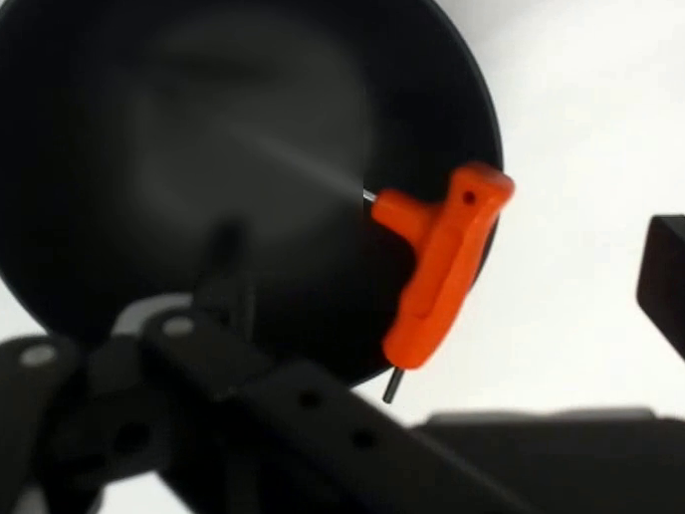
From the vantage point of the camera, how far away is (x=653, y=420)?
9.7cm

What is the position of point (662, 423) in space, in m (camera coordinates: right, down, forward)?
(0.042, 0.022, 0.096)

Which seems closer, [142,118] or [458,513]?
[458,513]

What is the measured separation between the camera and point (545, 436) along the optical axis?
3.64 inches

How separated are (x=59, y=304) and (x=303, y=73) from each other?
0.364ft

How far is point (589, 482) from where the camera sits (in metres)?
0.09

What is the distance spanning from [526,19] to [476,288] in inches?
3.78

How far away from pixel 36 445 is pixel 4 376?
0.02m

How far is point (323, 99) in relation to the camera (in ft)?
0.79

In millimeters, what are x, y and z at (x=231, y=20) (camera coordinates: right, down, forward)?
(-36, -76, 232)

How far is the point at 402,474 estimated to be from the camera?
2.95 inches

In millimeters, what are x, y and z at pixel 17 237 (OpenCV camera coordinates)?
(-105, -6, 237)

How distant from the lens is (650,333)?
26.7cm

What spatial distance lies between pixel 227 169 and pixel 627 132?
0.444 ft

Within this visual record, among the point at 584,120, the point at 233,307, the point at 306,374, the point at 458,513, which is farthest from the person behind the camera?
the point at 584,120

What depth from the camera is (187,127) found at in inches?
9.87

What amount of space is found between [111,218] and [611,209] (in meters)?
0.17

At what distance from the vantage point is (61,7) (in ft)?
0.71

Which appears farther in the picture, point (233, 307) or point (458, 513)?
point (233, 307)

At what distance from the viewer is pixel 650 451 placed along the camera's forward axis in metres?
0.09

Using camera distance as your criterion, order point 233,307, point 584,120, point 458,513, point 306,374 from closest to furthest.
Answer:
point 458,513 < point 306,374 < point 233,307 < point 584,120

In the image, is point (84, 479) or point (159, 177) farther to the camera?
point (159, 177)

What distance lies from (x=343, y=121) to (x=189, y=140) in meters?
0.06
